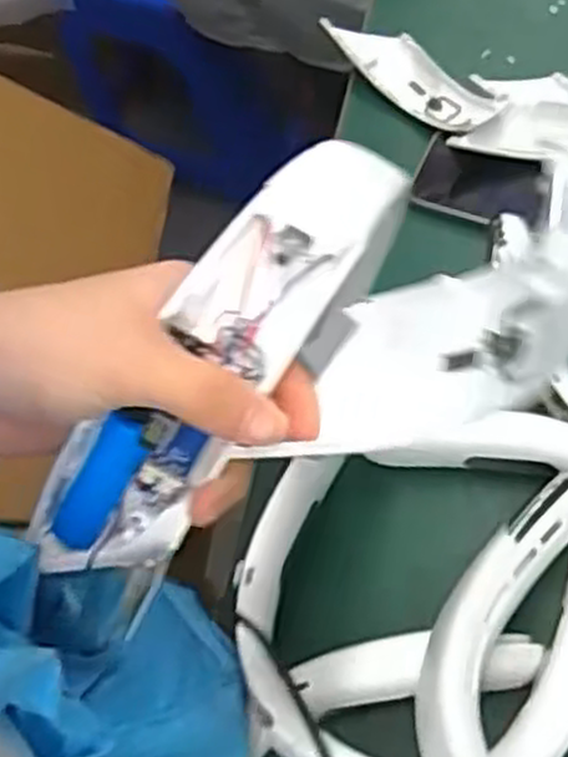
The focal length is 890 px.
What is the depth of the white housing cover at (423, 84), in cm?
72.7
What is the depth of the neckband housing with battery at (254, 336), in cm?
31.7
